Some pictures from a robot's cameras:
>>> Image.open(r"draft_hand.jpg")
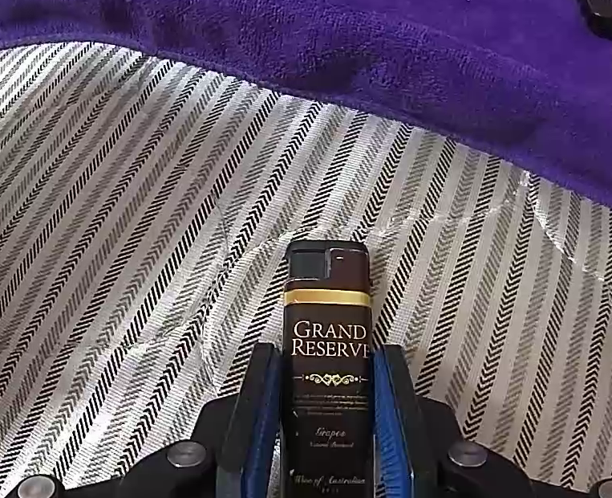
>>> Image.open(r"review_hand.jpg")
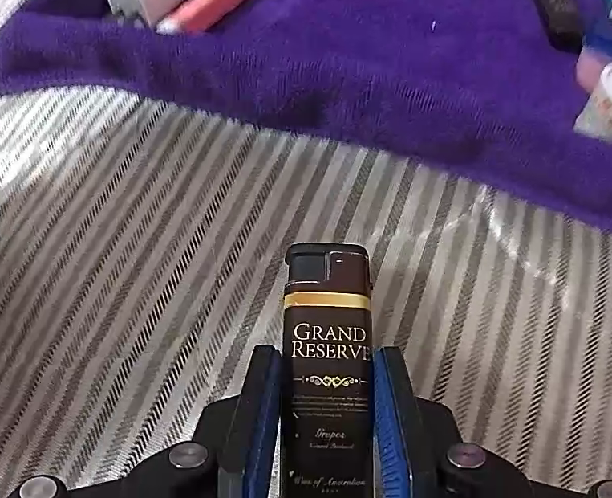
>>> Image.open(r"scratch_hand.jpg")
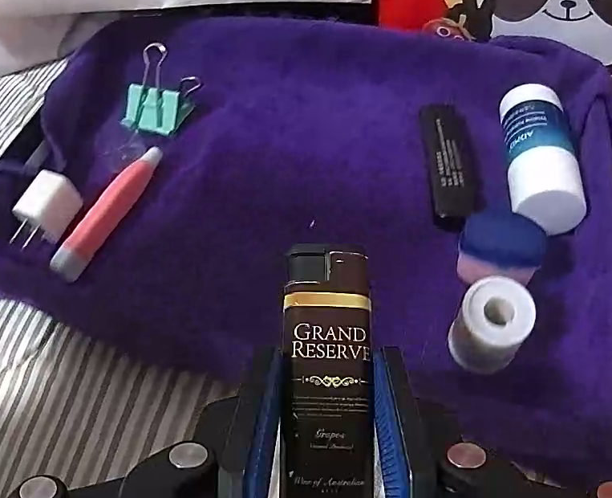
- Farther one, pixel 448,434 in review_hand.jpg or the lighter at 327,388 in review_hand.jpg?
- the lighter at 327,388 in review_hand.jpg
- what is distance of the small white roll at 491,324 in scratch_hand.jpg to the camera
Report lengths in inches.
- around 6.7 inches
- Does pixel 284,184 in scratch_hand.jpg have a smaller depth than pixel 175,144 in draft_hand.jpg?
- no
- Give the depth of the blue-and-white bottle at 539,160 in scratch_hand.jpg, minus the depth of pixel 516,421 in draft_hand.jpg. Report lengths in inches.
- 3.3 inches
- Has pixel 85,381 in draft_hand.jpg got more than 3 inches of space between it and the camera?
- yes
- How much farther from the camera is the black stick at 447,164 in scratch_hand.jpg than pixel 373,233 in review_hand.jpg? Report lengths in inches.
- 2.6 inches
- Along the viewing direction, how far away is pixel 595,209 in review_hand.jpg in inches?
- around 6.1 inches
